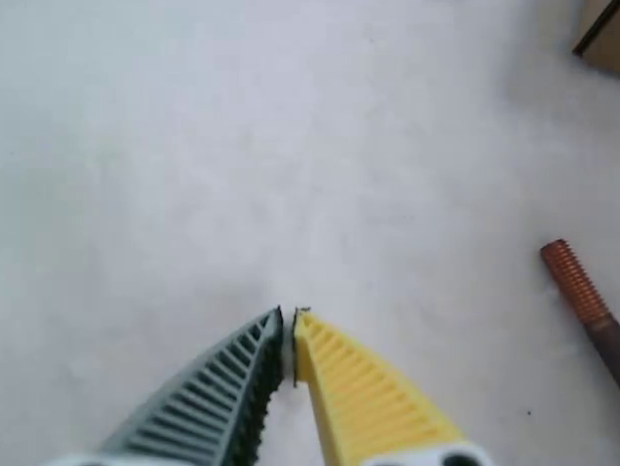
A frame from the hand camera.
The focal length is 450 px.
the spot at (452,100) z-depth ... 0.179 meters
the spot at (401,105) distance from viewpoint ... 0.178 meters
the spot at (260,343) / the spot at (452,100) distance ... 0.123 meters
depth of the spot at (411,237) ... 0.164 meters
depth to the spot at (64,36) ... 0.186 meters
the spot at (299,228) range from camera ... 0.166 meters
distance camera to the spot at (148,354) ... 0.154 meters
